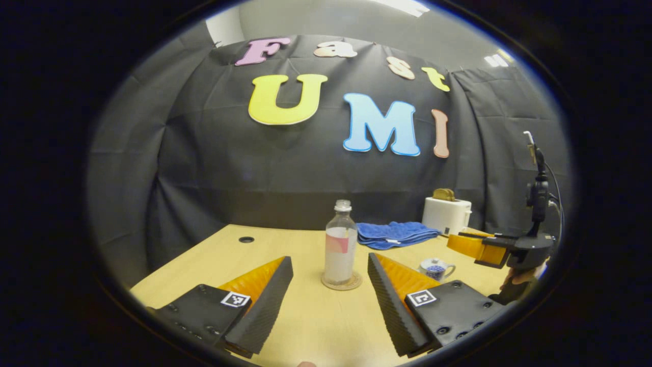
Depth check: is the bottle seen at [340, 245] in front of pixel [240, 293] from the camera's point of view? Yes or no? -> No.
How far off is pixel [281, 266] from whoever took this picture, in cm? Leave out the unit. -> 11.7
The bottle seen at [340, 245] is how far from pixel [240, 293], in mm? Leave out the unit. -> 233
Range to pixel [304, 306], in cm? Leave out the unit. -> 22.4
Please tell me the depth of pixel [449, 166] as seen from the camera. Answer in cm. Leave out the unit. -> 72.1
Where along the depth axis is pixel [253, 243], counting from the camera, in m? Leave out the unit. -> 0.498
